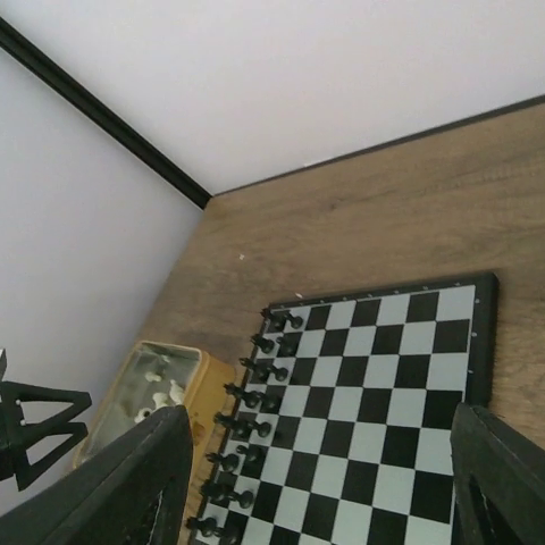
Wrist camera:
How far should the hand move laterally to line up with the board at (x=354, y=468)?
1: 30 millimeters left
2: 30 millimeters right
2: 30 millimeters right
How far in front of the end effector tip, along its axis, is the board?
1: 477 millimeters
2: 302 millimeters
3: 192 millimeters
3: 192 millimeters
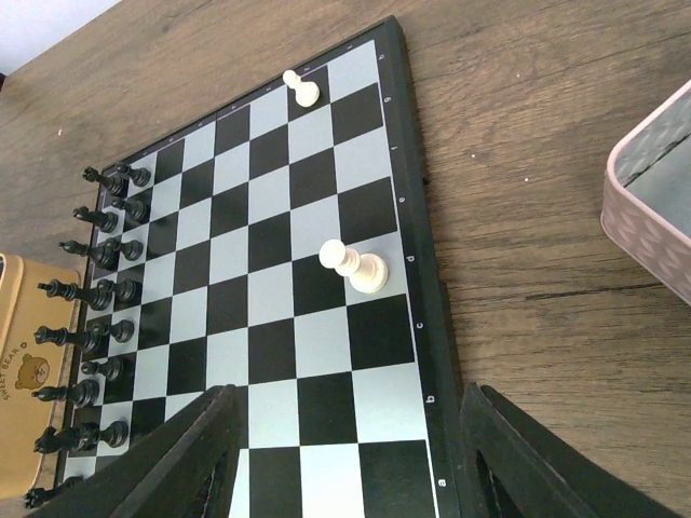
How far should the hand move laterally to line up with the white pawn at (x=365, y=270)?
7 millimeters right.
How far in front of the end effector tip, along its axis, is the tan tray at (x=29, y=366)?
1: 21 millimeters
2: 88 millimeters
3: 182 millimeters
4: 43 millimeters
3: 182 millimeters
